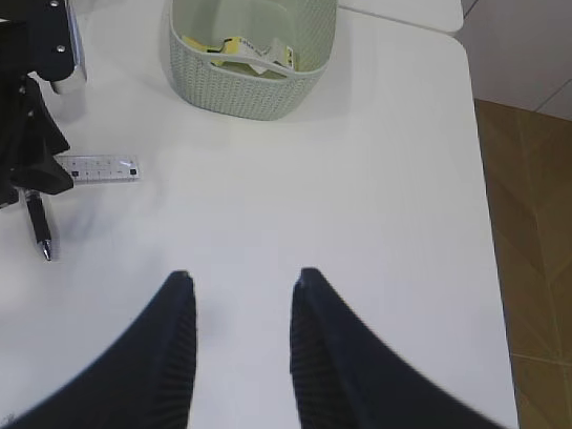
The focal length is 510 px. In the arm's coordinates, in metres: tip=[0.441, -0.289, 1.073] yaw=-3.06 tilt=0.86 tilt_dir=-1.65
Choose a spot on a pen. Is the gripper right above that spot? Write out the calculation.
Pen: at (33, 199)
Spot straight below the gripper: (163, 372)
Offset right in the image ≈ -0.112 m
Offset up in the image ≈ 0.135 m
Image right, in the arm's axes = (cos(yaw), sin(yaw)) = (cos(-3.06), sin(-3.06)) = (-0.997, -0.082)
Image up, in the arm's axes = (-sin(yaw), cos(yaw)) = (0.082, -0.997)
Move = offset right · image right + offset up · image up = -0.112 · (-0.997, -0.082) + 0.135 · (0.082, -0.997) = (0.123, -0.125) m
New position = tip + move = (0.441, -0.289) + (0.123, -0.125) = (0.564, -0.414) m
Length of the move = √(0.123² + (-0.125)²) = 0.175 m
Lined up (within 0.02 m)? 0.175 ≥ 0.02, so no
